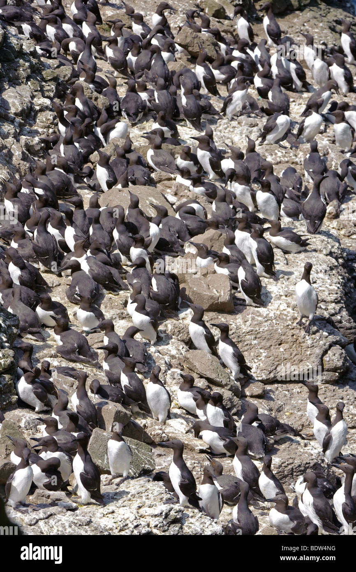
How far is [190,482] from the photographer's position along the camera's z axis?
806cm

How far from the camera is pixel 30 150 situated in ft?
48.5

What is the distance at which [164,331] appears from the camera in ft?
37.6

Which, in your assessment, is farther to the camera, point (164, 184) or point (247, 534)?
point (164, 184)

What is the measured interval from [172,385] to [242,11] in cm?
1560

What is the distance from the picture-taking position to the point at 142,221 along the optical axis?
12.8 meters

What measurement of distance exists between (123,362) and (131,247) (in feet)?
9.49

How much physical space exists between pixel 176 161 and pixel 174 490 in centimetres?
878

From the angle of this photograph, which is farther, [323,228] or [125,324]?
[323,228]

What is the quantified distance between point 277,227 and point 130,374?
15.9ft

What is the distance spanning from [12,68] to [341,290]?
835 centimetres

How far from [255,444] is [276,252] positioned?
4684mm

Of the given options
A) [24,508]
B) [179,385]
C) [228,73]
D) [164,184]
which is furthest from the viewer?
[228,73]

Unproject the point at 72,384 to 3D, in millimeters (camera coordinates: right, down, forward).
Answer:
(-1333, 1255, 9500)

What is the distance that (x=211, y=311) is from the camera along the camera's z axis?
11891 millimetres

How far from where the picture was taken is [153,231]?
1260cm

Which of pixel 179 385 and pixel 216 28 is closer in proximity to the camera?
pixel 179 385

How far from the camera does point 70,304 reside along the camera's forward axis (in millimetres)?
11516

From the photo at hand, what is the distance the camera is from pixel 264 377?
1163 cm

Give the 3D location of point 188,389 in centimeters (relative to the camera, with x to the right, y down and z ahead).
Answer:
(14, 140, 1016)

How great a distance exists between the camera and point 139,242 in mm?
12305

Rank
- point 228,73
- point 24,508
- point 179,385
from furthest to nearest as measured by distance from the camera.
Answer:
1. point 228,73
2. point 179,385
3. point 24,508

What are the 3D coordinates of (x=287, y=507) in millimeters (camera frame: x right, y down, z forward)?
(1274, 2565, 8672)
